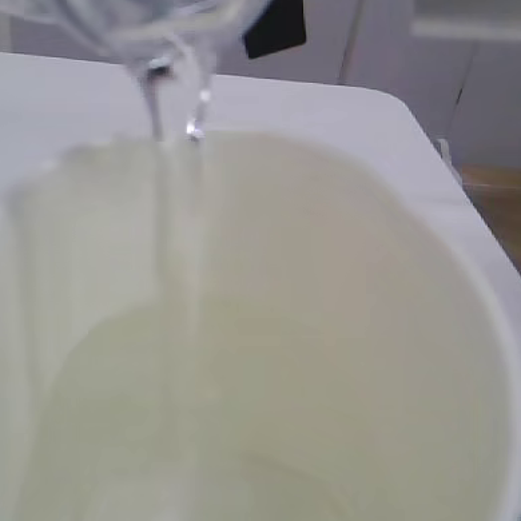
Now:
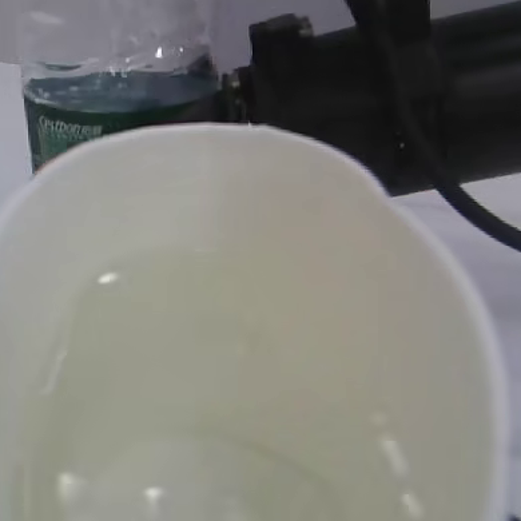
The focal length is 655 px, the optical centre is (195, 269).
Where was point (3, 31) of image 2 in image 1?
out of view
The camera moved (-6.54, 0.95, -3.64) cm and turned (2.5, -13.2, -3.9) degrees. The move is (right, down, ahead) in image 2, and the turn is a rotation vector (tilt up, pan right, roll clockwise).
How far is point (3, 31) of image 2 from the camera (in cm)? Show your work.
Same point in image 1: out of view, so can't triangulate
Estimated depth ~ 66.5 cm
